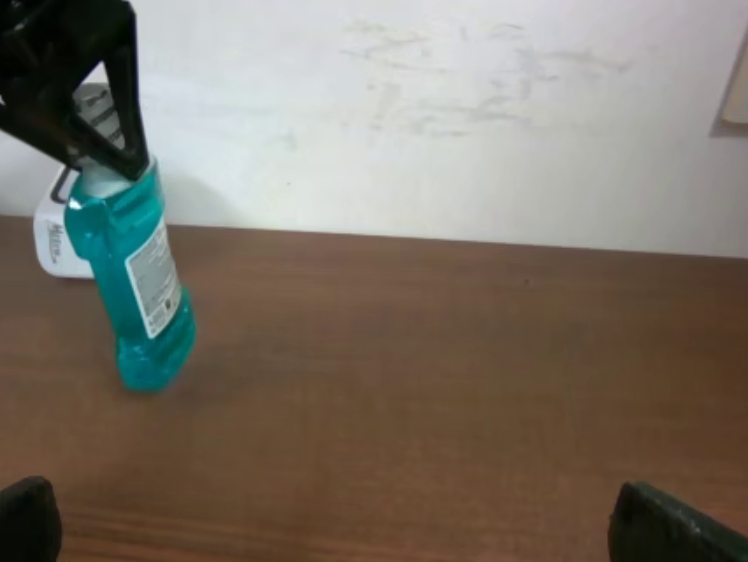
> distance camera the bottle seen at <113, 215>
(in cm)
28.1
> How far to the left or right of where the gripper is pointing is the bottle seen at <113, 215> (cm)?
left by 10.9
